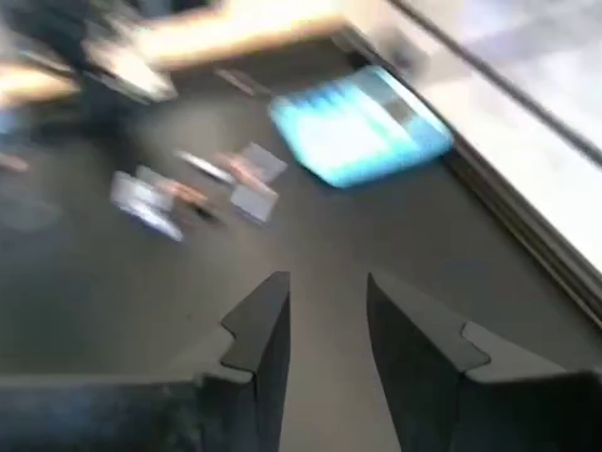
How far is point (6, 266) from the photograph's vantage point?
1.279 ft

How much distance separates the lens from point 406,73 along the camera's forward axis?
558 millimetres

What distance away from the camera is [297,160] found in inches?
18.79

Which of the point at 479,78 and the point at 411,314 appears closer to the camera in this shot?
the point at 411,314

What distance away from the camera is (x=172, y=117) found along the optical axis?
0.530 m

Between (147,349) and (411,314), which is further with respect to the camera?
(147,349)

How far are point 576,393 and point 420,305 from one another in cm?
4.3

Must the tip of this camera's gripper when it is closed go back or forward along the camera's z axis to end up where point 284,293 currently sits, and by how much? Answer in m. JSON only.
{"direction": "back", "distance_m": 0.022}

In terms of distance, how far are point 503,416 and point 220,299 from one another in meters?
0.334

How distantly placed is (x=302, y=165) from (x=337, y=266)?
0.142 m

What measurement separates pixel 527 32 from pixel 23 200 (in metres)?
3.004

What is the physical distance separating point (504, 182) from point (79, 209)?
1.496 ft

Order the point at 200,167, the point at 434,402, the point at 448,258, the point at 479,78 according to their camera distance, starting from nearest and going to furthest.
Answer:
the point at 434,402
the point at 448,258
the point at 200,167
the point at 479,78

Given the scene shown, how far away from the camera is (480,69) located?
8.190ft

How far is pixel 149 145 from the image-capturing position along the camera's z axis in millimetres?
498

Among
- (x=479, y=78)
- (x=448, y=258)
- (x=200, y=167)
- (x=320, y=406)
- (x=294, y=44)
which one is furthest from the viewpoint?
(x=479, y=78)

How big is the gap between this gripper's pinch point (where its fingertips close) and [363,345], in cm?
24.9

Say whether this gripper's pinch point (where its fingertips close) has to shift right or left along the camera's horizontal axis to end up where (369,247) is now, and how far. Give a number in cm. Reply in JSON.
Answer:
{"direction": "right", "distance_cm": 5.9}

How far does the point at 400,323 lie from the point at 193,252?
341 mm

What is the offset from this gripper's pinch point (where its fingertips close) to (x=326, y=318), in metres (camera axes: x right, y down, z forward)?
(0.015, 0.062, 0.246)

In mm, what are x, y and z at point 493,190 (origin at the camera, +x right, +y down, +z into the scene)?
(200, -37, 428)

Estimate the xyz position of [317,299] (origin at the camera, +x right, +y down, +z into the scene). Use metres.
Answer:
(0.015, 0.066, 0.367)

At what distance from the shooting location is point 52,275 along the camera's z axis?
1.257ft

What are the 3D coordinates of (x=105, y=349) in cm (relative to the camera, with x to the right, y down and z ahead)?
(-16.5, 10.5, 33.8)

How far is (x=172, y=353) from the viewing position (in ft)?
1.104

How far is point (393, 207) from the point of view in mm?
433

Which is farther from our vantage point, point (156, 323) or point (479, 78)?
point (479, 78)
